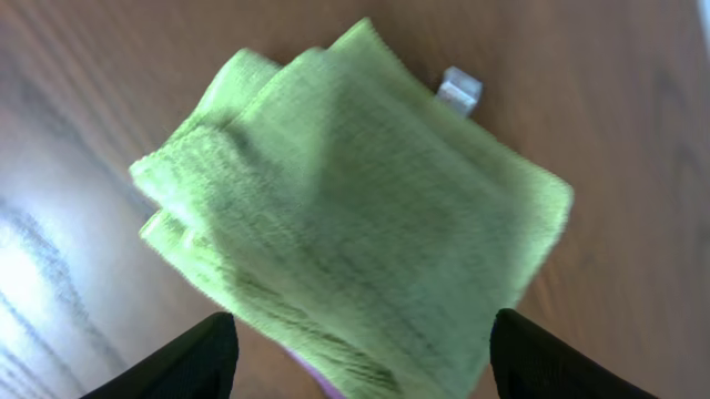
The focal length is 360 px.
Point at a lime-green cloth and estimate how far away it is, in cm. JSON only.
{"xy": [356, 221], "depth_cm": 16.4}
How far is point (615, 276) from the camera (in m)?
0.354
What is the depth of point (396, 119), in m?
0.173
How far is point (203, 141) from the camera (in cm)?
14.4
